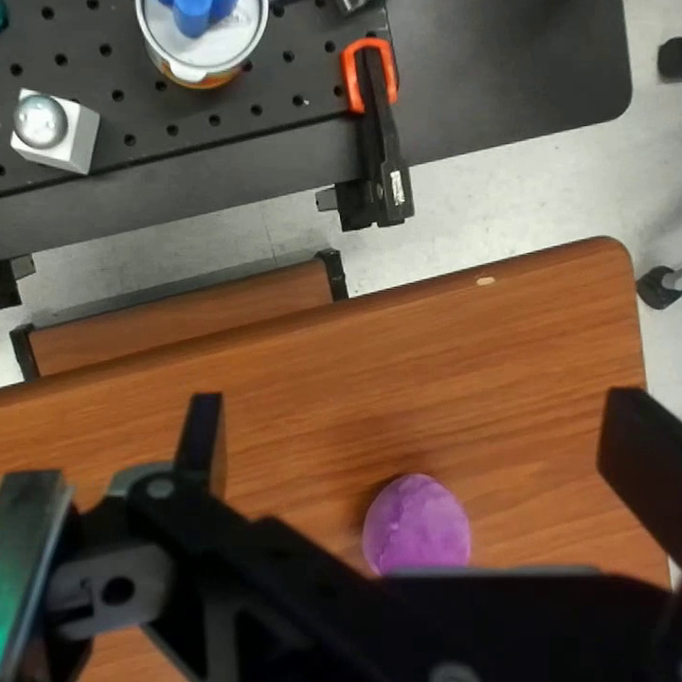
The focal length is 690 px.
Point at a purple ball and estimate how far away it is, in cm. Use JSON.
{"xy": [415, 524], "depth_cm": 41.1}
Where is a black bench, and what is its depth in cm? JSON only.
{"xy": [510, 76], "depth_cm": 42.8}
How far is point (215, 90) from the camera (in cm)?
40.3
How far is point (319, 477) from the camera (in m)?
0.44
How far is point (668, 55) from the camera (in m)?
1.16
